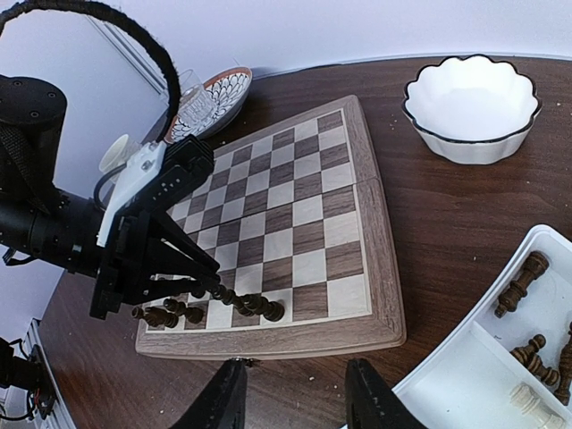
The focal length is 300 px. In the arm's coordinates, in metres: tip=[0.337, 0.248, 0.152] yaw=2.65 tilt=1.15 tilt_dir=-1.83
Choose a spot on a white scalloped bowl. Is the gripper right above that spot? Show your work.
White scalloped bowl: at (474, 109)
Going straight down, the gripper lands at: (384, 391)
Offset right in the picture ≈ 0.156 m
Offset up in the picture ≈ 0.240 m
Picture right, in the arm's axes = (cos(yaw), sin(yaw)) = (cos(2.65), sin(2.65)) = (-0.882, 0.472)
Picture up, in the arm's axes = (-sin(yaw), cos(yaw)) = (-0.472, -0.882)
Move = offset right × picture right + offset up × picture up = 0.156 × (-0.882, 0.472) + 0.240 × (-0.472, -0.882) = (-0.251, -0.138) m
New position = tip + move = (0.337, 0.248) + (-0.251, -0.138) = (0.086, 0.110) m
Length of the move = √((-0.251)² + (-0.138)²) = 0.286 m
Lined up (within 0.02 m)? 0.286 ≥ 0.02, so no
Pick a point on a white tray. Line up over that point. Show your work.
White tray: at (459, 388)
Going straight down, the gripper lands at: (384, 391)
Offset right in the picture ≈ 0.055 m
Offset up in the picture ≈ -0.009 m
Picture right, in the arm's axes = (cos(yaw), sin(yaw)) = (cos(2.65), sin(2.65)) = (-0.882, 0.472)
Picture up, in the arm's axes = (-sin(yaw), cos(yaw)) = (-0.472, -0.882)
Move = offset right × picture right + offset up × picture up = 0.055 × (-0.882, 0.472) + (-0.009) × (-0.472, -0.882) = (-0.044, 0.034) m
New position = tip + move = (0.337, 0.248) + (-0.044, 0.034) = (0.293, 0.282) m
Length of the move = √((-0.044)² + 0.034²) = 0.056 m
Already lined up (within 0.02 m)? 0.056 ≥ 0.02, so no
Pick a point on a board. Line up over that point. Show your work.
Board: at (289, 212)
Going straight down, the gripper lands at: (384, 391)
Offset right in the picture ≈ -0.061 m
Offset up in the picture ≈ 0.168 m
Picture right, in the arm's axes = (cos(yaw), sin(yaw)) = (cos(2.65), sin(2.65)) = (-0.882, 0.472)
Picture up, in the arm's axes = (-sin(yaw), cos(yaw)) = (-0.472, -0.882)
Move = offset right × picture right + offset up × picture up = -0.061 × (-0.882, 0.472) + 0.168 × (-0.472, -0.882) = (-0.025, -0.177) m
New position = tip + move = (0.337, 0.248) + (-0.025, -0.177) = (0.312, 0.071) m
Length of the move = √((-0.025)² + (-0.177)²) = 0.179 m
Already lined up (within 0.02 m)? 0.179 ≥ 0.02, so no
